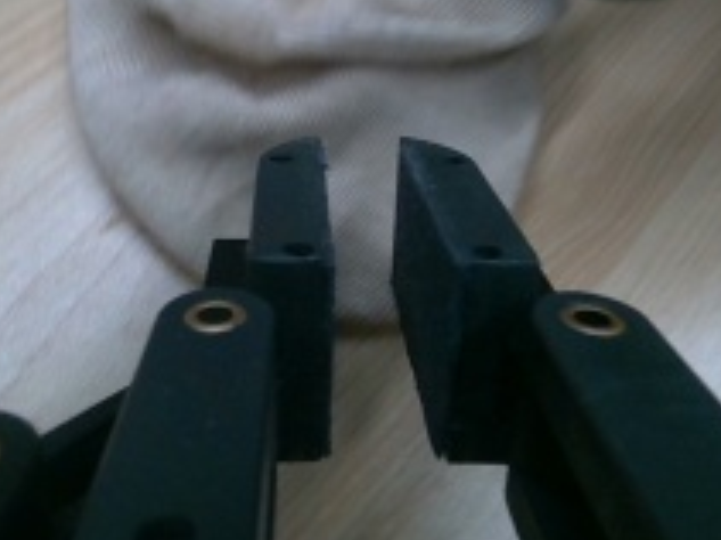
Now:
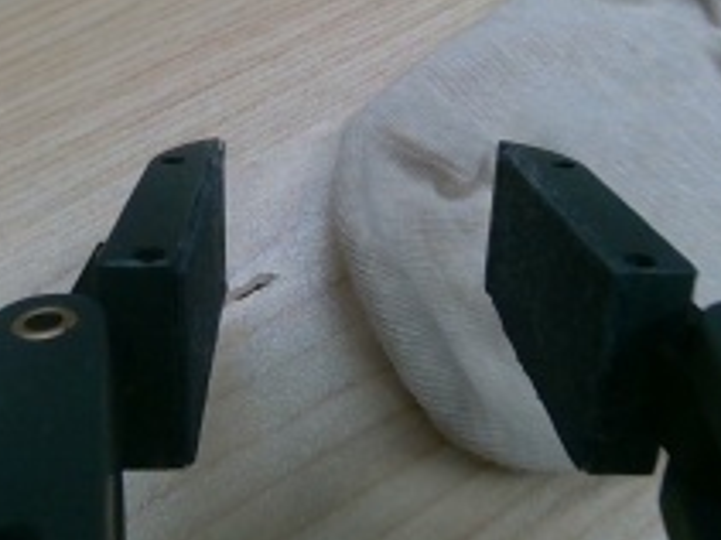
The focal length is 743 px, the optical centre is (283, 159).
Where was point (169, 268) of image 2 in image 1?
on the gripper
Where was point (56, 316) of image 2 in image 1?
on the gripper
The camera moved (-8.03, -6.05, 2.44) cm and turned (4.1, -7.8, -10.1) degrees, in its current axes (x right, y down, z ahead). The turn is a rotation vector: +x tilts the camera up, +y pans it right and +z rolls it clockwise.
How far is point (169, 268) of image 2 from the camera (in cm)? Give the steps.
In image 1: it moves with the camera, so can't triangulate
Estimated depth ≈ 7.2 cm
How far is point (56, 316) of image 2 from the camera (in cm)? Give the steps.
In image 1: it moves with the camera, so can't triangulate
Estimated depth ≈ 7.0 cm
